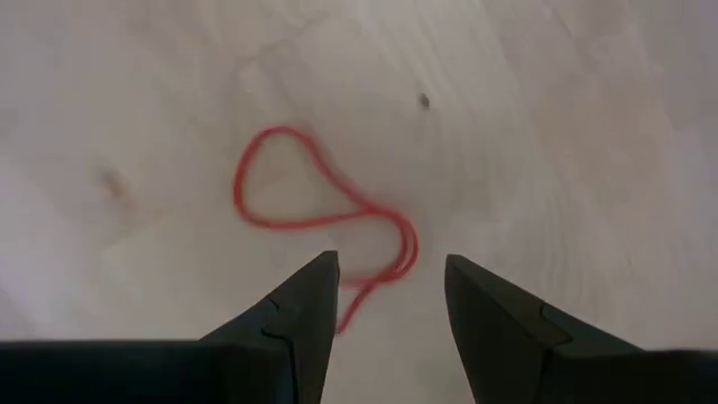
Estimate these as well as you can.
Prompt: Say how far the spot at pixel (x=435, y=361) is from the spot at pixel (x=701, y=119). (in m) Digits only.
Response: 0.149

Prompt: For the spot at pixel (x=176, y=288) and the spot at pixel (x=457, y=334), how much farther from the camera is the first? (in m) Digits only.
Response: 0.066

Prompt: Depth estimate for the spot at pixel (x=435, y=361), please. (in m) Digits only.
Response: 0.170

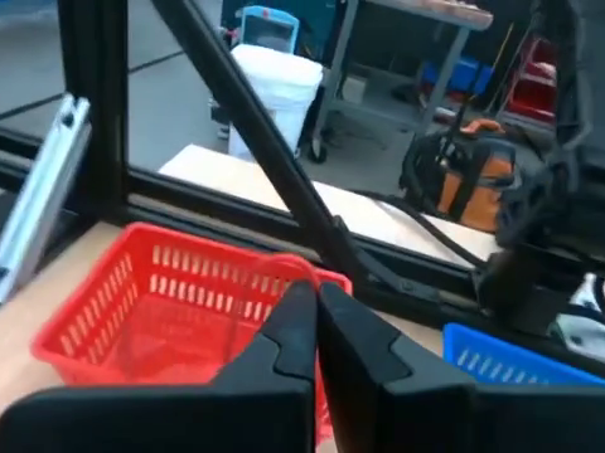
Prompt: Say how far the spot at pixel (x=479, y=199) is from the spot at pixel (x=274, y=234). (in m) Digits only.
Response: 1.658

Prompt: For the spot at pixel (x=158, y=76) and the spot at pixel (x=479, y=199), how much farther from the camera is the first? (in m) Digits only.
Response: 1.044

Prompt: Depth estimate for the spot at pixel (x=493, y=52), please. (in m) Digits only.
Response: 3.685

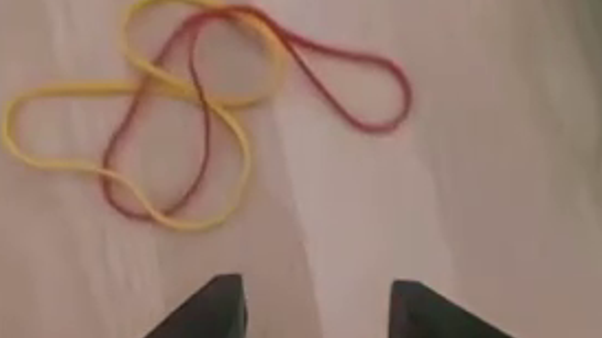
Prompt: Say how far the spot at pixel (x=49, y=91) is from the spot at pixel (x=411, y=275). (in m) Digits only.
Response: 0.137

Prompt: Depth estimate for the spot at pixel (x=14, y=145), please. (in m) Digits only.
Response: 0.235

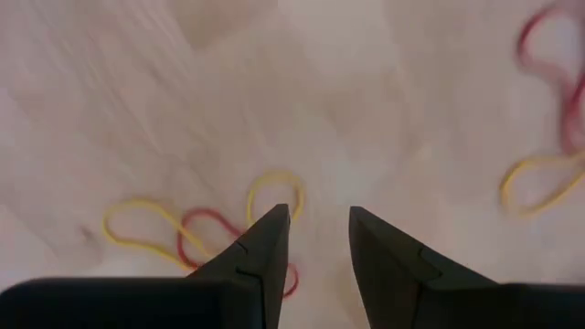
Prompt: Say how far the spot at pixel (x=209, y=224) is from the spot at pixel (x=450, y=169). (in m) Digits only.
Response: 0.151

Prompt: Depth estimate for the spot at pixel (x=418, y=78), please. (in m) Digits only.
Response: 0.160

